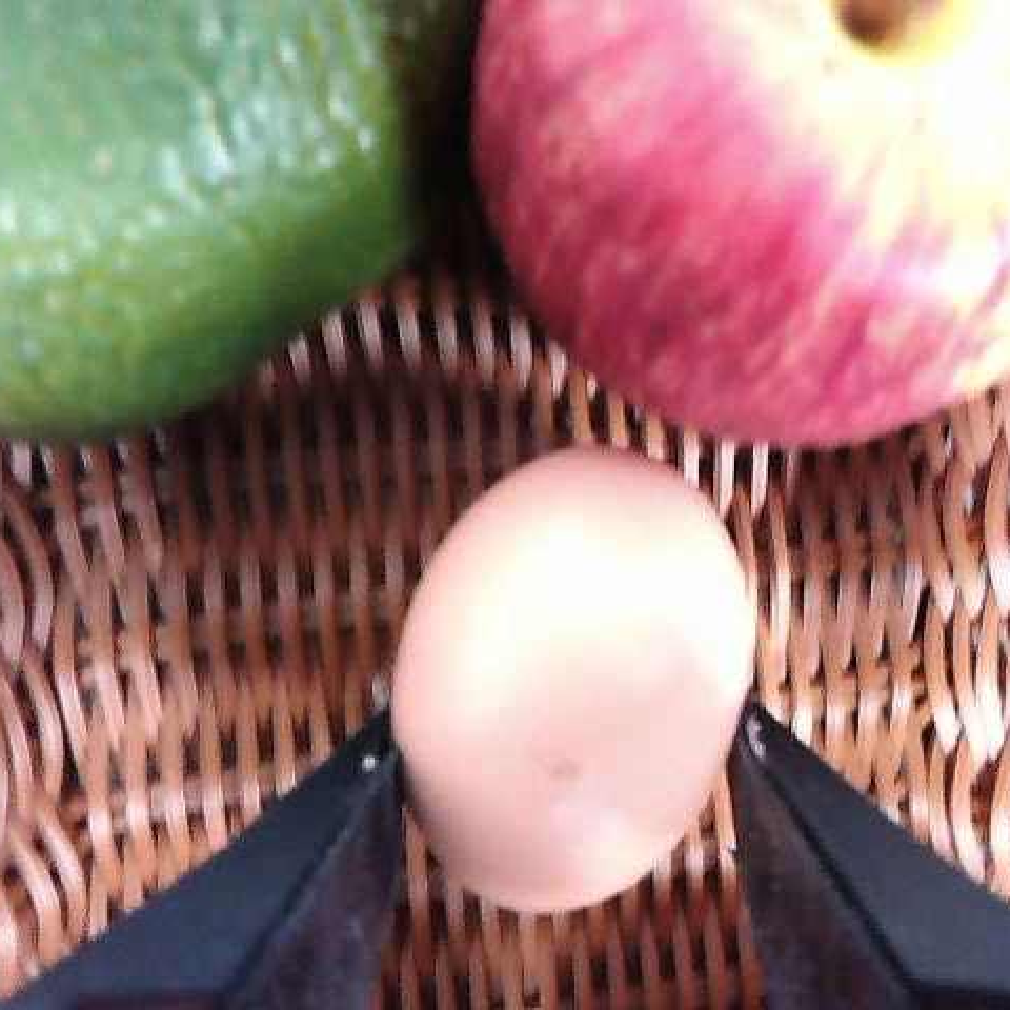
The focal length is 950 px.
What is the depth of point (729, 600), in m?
0.103
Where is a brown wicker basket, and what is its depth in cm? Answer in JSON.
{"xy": [135, 630], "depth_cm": 13.7}
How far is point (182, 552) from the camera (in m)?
0.137
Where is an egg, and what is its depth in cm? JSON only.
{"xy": [571, 689], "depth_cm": 9.6}
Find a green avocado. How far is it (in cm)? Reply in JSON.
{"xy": [135, 188], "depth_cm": 8.6}
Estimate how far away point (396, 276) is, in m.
0.136
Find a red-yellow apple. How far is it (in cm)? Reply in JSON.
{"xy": [798, 219], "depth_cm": 7.4}
